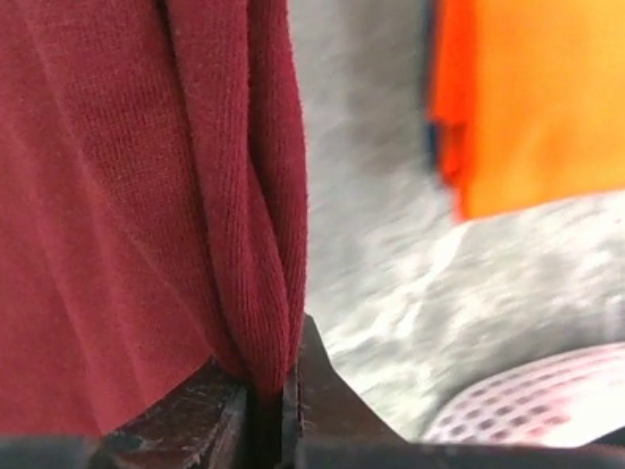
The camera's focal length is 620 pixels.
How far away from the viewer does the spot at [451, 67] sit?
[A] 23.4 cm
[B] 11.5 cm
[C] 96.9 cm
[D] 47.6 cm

A

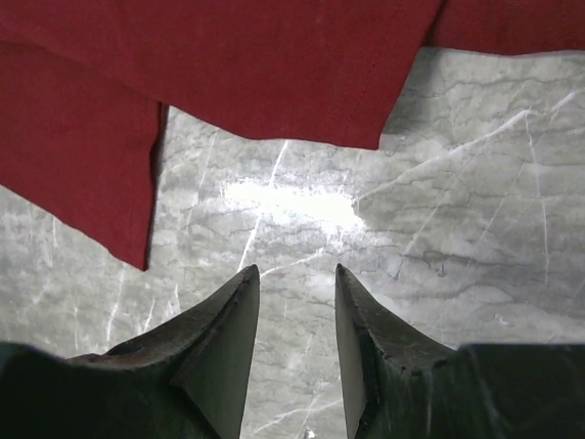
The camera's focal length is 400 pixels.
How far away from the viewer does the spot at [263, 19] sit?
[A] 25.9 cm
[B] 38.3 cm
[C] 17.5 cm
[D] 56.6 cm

C

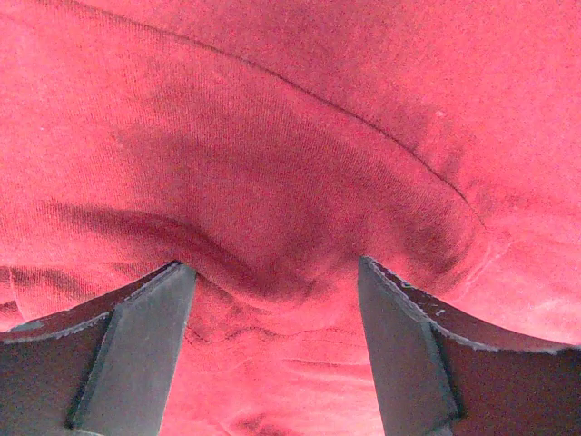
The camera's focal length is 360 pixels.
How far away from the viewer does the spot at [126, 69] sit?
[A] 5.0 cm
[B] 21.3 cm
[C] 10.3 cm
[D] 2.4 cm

C

